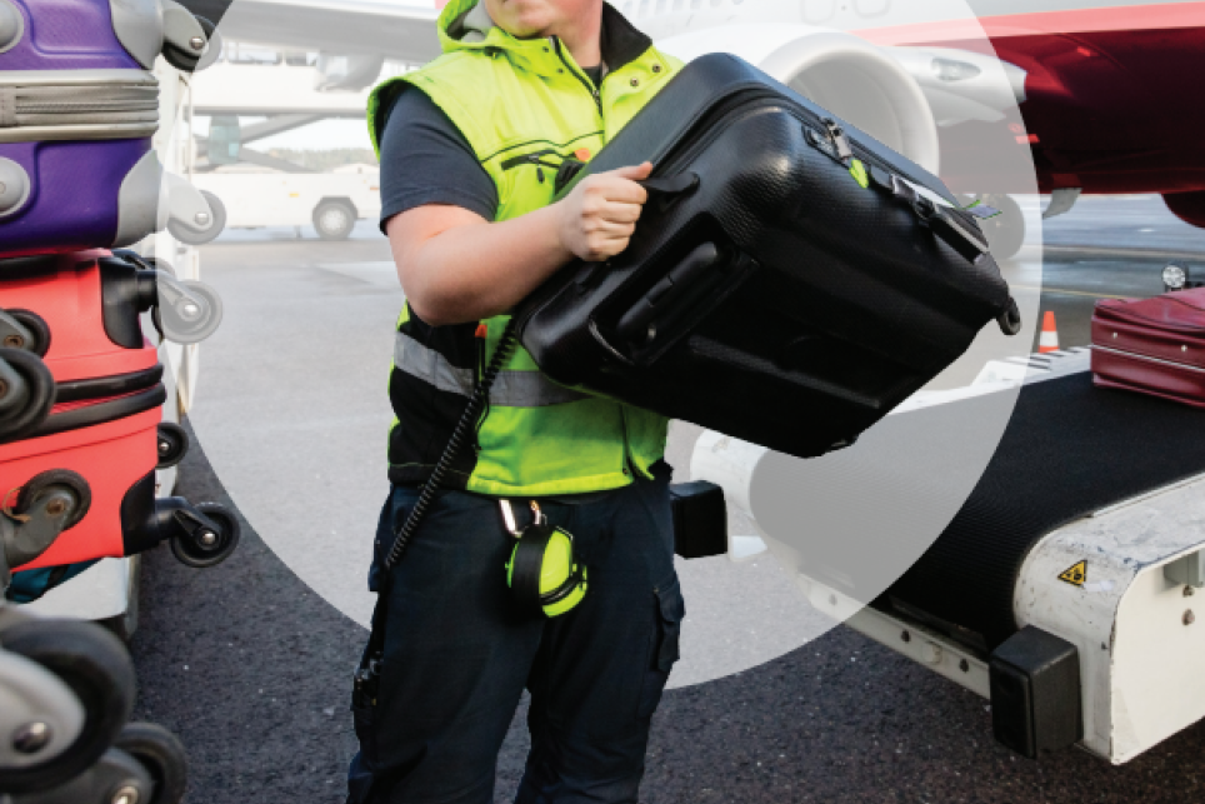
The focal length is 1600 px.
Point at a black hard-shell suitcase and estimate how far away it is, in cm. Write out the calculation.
Pixel: (766, 271)
Opposite edges: (523, 301), (1003, 279)
Size in the image = sqrt((1003 - 523)^2 + (301 - 279)^2) = 481 px
True size ≈ 65.0 cm
Distance from the camera = focal length * true size / size in the image = 1600 * 65.0 / 481 = 216.2 cm
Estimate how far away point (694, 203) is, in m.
2.061
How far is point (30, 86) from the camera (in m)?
2.341
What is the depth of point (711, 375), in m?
2.261
